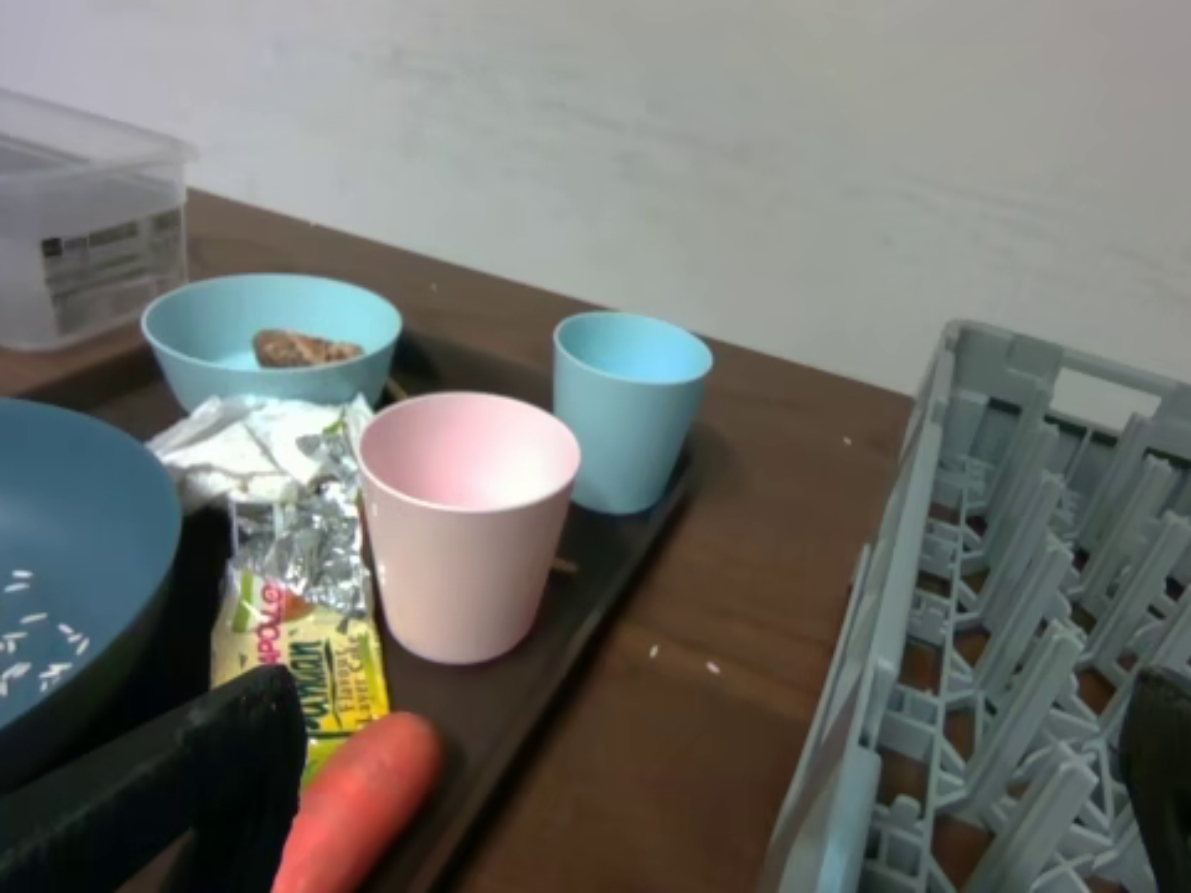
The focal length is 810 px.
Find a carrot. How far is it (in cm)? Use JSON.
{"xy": [363, 795], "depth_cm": 22.9}
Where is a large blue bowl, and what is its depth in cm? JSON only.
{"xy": [55, 499], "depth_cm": 30.6}
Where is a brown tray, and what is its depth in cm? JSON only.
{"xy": [485, 703], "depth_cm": 29.5}
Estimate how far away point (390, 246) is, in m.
0.668
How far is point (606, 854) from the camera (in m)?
0.258
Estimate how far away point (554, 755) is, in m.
0.286
